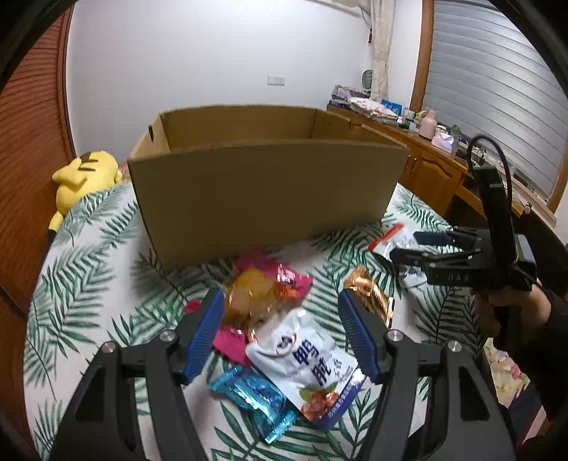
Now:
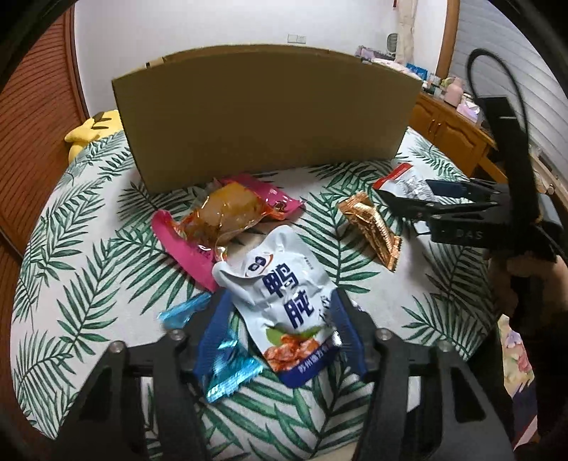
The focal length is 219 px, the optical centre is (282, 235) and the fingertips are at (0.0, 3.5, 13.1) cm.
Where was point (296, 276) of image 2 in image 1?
[316, 347]
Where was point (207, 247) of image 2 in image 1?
[238, 330]
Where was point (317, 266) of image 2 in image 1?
[326, 337]
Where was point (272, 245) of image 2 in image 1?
[291, 325]
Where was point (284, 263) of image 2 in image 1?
[305, 339]
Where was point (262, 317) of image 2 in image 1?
[293, 381]
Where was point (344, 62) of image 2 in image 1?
[340, 144]
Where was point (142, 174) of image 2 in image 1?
[158, 254]
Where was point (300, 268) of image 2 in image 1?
[316, 341]
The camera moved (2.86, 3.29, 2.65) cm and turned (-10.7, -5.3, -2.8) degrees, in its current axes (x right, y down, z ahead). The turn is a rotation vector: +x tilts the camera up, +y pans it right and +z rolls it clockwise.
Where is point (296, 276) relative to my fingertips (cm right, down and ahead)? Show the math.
Same point in image 1: (316, 347)
Lens distortion: too large to triangulate
Depth by eye ≈ 12.5 cm
Right of the camera = (x - centre x) × depth / focal length = (296 - 282) × 12.5 / 219 = 0.8 cm
Down from the camera = (y - centre y) × depth / focal length = (276 - 235) × 12.5 / 219 = 2.3 cm
Offset = (right, down, depth) - fingertips = (0.8, 2.3, 12.5) - (0.0, 3.5, 13.1) = (0.8, -1.2, -0.6) cm
Would closing now pinch that exact spot? maybe
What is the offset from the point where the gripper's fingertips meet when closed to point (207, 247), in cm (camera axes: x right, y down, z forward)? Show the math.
Same point in image 1: (238, 330)
Lens distortion: small
With the camera's turn undone = (238, 330) rotated by (10.7, 5.3, 2.8) degrees = (257, 282)
Disparity in x = 257 - 207 = 50 px
Pixels from centre = 257 - 282 = -25 px
Depth = (focal length × move right - pixels from centre × move ahead) / disparity = (219 × 2.86 - (-25) × 2.65) / 50 = (626.34 - (-66.25)) / 50 = 692.59 / 50 = 13.9 cm
Right of the camera ≈ -4.9 cm
Down from the camera ≈ 0.8 cm
Offset = (right, down, depth) - fingertips = (-4.9, 0.8, 13.9) - (0.0, 3.5, 13.1) = (-4.9, -2.7, 0.8) cm
Would closing now pinch that exact spot? no
